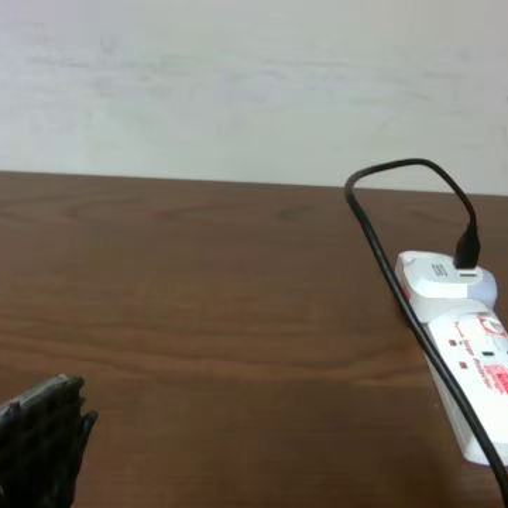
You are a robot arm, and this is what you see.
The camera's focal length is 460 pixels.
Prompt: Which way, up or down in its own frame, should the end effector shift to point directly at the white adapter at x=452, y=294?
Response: down

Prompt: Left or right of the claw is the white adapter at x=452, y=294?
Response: right

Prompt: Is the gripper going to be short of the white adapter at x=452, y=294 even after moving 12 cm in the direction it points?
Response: yep

